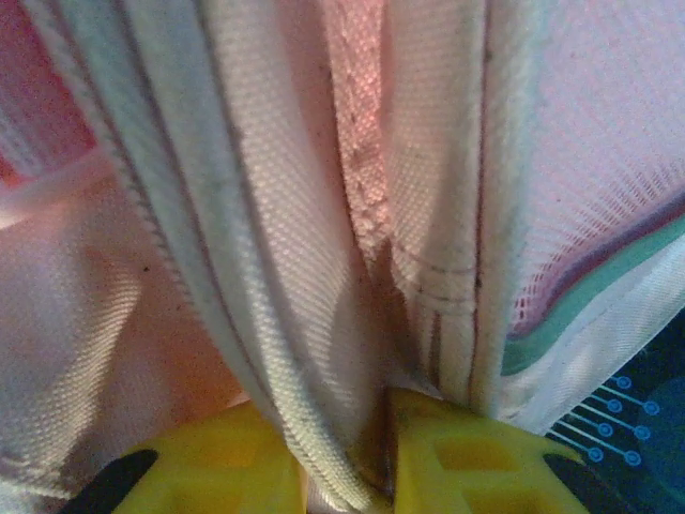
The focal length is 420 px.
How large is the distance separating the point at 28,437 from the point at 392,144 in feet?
0.24

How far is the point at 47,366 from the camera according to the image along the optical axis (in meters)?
0.07

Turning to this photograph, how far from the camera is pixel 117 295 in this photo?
0.220 ft

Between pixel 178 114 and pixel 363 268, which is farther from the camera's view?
pixel 363 268

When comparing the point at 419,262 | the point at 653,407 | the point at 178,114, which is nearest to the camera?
the point at 178,114

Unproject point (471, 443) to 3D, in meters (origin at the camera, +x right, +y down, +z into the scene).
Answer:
(0.021, 0.031, 0.068)

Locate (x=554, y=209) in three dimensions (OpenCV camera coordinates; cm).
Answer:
(3.8, -0.8, 7.5)

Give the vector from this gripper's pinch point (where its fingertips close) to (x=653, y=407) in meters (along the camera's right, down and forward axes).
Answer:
(0.430, 0.175, 0.478)

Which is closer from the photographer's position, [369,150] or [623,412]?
[369,150]

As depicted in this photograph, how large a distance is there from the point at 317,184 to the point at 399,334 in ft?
0.11

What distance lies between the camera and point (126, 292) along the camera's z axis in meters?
0.07

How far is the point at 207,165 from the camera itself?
4.8cm

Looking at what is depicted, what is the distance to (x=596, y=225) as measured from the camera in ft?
0.28

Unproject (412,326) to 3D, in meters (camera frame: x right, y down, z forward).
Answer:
(0.012, 0.012, 0.074)

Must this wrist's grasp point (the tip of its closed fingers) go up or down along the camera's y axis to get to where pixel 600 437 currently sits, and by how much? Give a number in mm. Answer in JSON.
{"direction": "down", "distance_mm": 221}

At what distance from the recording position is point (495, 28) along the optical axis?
48 mm

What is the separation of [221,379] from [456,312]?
0.141 feet

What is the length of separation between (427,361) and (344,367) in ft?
0.06

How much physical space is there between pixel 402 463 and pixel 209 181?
48mm

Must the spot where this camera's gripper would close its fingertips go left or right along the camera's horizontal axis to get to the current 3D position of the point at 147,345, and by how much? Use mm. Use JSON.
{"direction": "left", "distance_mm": 35}

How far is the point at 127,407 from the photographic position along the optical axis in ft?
0.24

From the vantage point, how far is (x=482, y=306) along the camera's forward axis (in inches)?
2.60

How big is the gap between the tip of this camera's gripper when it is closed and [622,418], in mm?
655

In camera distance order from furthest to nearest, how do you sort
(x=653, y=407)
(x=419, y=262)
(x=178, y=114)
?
(x=653, y=407)
(x=419, y=262)
(x=178, y=114)

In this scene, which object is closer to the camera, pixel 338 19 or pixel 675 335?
pixel 338 19

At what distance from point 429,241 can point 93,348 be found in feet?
0.19

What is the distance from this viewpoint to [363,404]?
7.3 cm
